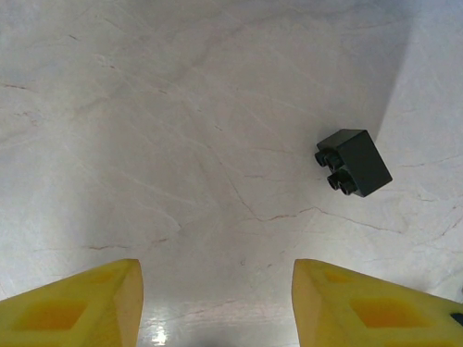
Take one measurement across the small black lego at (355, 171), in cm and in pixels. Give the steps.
Actual size ≈ 3.9 cm
Opposite edges: (335, 133), (368, 194)
Size in pixels = √((368 - 335)² + (194 - 133)²) = 69 px
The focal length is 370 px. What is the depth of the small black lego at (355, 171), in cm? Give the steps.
Depth = focal length × actual size / size in pixels = 370 × 3.9 / 69 = 20.9 cm
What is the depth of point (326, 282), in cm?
7.5
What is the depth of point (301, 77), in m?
0.219
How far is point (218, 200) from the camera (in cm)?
21.8
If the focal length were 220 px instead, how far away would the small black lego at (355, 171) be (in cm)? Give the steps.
Depth = focal length × actual size / size in pixels = 220 × 3.9 / 69 = 12.4 cm
